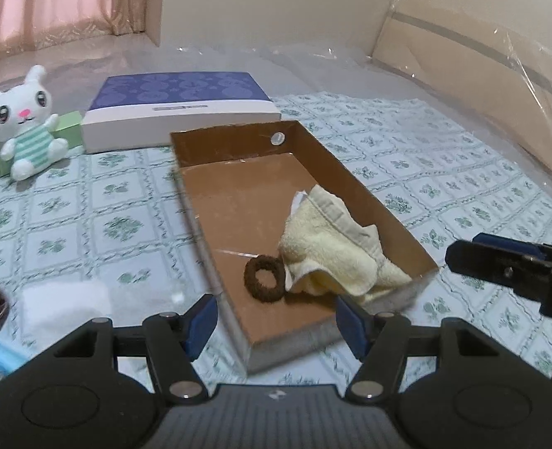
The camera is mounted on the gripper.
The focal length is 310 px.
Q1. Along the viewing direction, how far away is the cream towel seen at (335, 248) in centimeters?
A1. 30

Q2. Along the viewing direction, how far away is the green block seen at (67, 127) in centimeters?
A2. 44

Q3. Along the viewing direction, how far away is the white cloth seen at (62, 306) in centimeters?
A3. 20

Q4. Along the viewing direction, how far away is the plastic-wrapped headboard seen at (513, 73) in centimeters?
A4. 93

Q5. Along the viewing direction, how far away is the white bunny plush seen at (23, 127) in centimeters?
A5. 34

